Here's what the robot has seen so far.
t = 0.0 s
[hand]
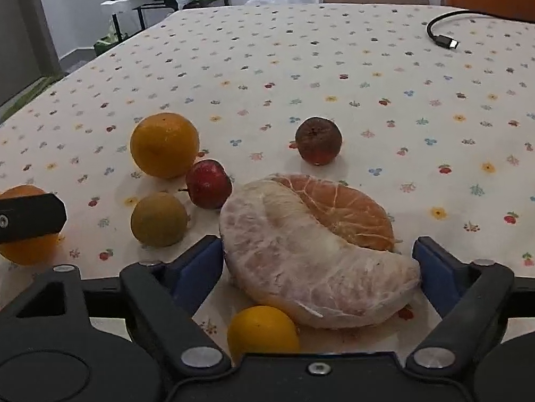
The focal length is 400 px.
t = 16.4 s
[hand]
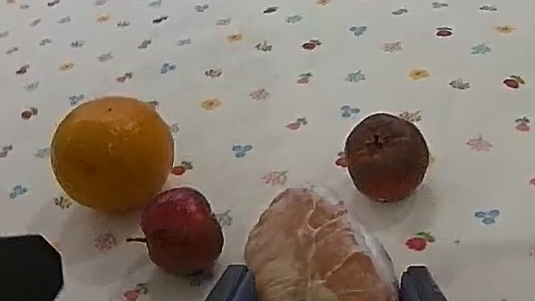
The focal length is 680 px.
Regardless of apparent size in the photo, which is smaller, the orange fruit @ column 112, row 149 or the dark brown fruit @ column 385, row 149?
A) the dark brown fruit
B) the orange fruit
A
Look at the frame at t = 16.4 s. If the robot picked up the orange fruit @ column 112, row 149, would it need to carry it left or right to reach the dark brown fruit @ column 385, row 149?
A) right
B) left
A
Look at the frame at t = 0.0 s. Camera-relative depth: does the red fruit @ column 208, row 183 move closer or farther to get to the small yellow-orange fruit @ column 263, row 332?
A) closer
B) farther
A
